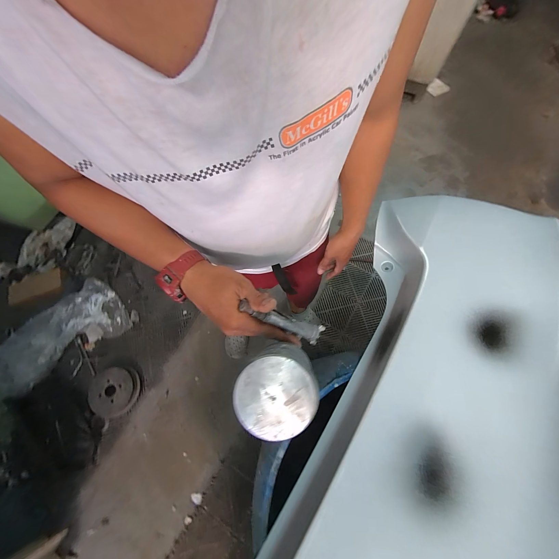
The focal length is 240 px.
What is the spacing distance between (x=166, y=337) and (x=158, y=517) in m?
0.789

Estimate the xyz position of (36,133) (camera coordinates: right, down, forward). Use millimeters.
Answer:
(-219, -131, 220)

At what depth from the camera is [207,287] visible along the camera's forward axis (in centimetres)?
32.4

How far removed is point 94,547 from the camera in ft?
3.418

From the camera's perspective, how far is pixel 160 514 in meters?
1.077

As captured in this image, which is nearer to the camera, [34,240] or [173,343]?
[173,343]

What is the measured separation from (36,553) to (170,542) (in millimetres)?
465

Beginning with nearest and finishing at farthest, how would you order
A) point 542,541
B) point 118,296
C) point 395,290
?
1. point 542,541
2. point 395,290
3. point 118,296

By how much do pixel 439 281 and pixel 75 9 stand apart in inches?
20.95

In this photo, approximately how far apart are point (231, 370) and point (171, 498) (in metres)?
0.587

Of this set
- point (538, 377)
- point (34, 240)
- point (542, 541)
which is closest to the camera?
point (542, 541)

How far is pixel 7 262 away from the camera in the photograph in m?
1.510

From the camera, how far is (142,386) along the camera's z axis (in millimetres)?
1238

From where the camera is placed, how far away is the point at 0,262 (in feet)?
4.840

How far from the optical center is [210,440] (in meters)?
1.178

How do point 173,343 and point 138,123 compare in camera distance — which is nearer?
point 138,123

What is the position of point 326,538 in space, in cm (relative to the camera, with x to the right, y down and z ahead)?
(6.0, 32.6, 30.6)

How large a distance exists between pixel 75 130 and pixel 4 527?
1748mm

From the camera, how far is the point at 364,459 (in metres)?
0.331

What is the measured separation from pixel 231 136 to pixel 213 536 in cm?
150.2

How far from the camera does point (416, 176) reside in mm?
1675

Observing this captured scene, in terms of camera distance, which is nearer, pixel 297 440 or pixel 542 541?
pixel 542 541

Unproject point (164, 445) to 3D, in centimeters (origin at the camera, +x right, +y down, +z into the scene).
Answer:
(-55.6, 80.2, 117.1)
